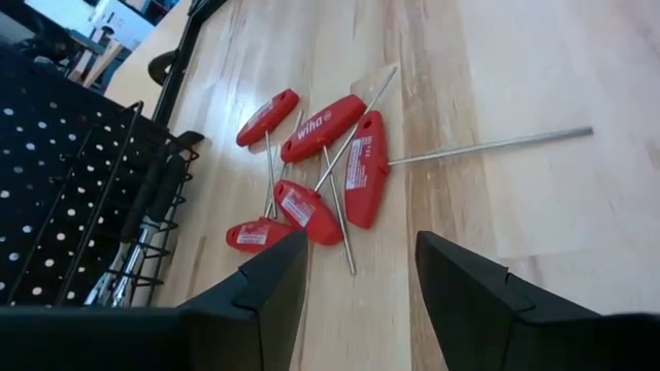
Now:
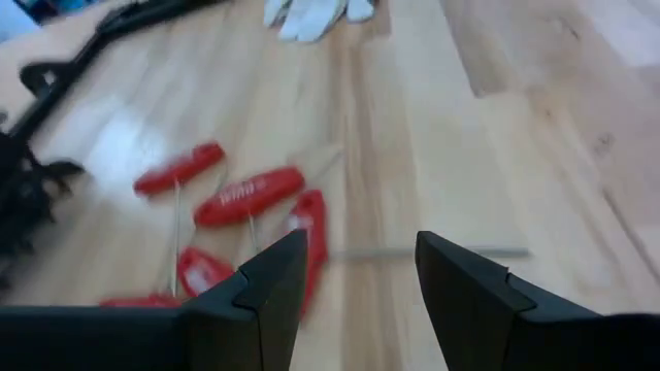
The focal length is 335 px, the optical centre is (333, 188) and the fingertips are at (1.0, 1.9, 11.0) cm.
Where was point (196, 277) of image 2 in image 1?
[288, 203]
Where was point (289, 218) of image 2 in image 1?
[353, 141]
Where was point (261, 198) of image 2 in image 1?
[329, 128]
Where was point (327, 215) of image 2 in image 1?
[387, 131]
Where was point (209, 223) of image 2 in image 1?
[293, 158]
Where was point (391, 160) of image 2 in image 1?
[445, 63]
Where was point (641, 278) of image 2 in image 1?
out of view
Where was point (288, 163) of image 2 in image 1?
[351, 92]
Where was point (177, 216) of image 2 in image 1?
[271, 156]
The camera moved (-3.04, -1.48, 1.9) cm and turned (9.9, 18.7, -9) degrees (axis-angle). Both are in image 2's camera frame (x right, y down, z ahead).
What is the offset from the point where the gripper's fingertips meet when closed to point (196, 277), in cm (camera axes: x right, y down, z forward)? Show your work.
Same point in image 1: (288, 203)
Lens distortion: small
Corrected for the turn = (288, 203) rotated by (-9.9, -18.7, 9) degrees = (158, 250)
Disparity in x = 158 - 196 = -38 px
Pixels from centre = 158 - 333 = -175 px
Depth = (focal length · move right - pixels from centre · move ahead) / disparity = (335 · (-3.04) - (-175) · 1.9) / (-38) = (-1018.4 - (-332.5)) / (-38) = -685.9 / (-38) = 18.1 cm
Right of the camera = (x - centre x) · depth / focal length = (196 - 333) · 18.1 / 335 = -7.4 cm
Down from the camera = (y - centre y) · depth / focal length = (277 - 188) · 18.1 / 335 = 4.8 cm
From the fingertips = (right, down, depth) - fingertips = (-7.4, 4.8, 18.1) - (1.0, 1.9, 11.0) = (-8.4, 2.9, 7.1) cm
Between the fingers? no
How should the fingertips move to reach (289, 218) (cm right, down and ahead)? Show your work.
Same point in image 1: (353, 141)
Lens distortion: small
Corrected for the turn = (353, 141) rotated by (-9.9, -18.7, 9) degrees = (245, 194)
Disparity in x = 245 - 289 = -44 px
Pixels from centre = 245 - 333 = -88 px
Depth = (focal length · move right - pixels from centre · move ahead) / disparity = (335 · (-3.04) - (-88) · 1.9) / (-44) = (-1018.4 - (-167.2)) / (-44) = -851.2 / (-44) = 19.3 cm
Right of the camera = (x - centre x) · depth / focal length = (289 - 333) · 19.3 / 335 = -2.5 cm
Down from the camera = (y - centre y) · depth / focal length = (218 - 188) · 19.3 / 335 = 1.7 cm
From the fingertips = (right, down, depth) - fingertips = (-2.5, 1.7, 19.3) - (1.0, 1.9, 11.0) = (-3.5, -0.2, 8.3) cm
Between the fingers? no
